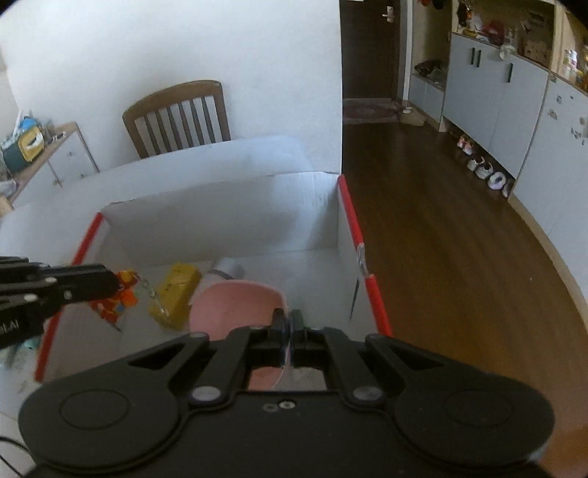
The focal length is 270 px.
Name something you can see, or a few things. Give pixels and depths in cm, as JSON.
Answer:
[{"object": "pink bowl", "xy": [235, 309], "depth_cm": 15.2}, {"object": "wooden chair", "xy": [180, 114], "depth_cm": 104.2}, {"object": "yellow block", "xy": [175, 296], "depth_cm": 26.7}, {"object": "orange toy figure keychain", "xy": [118, 300], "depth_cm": 15.0}]

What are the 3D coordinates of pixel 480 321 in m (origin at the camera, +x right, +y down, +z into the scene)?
(0.853, 0.308, 0.969)

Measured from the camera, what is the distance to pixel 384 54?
2.104 meters

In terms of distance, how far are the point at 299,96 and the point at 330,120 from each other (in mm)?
192

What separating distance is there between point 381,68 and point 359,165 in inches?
57.16

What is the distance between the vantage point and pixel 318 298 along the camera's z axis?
0.288m

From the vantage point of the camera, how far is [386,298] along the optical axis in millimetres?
1117

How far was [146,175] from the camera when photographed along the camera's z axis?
0.499 m

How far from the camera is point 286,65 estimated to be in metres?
0.957

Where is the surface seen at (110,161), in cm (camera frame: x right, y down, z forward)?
(-91.8, -46.7, 114.0)

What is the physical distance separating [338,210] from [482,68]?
6.560 feet

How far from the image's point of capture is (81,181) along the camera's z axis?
21.55 inches

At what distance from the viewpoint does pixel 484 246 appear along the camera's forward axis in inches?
48.02

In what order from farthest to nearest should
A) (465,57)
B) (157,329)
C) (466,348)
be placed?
(465,57), (466,348), (157,329)

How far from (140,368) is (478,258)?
1.522 meters

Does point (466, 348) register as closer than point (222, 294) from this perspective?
No

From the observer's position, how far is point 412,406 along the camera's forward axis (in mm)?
49

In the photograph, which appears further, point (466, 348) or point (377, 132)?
point (377, 132)
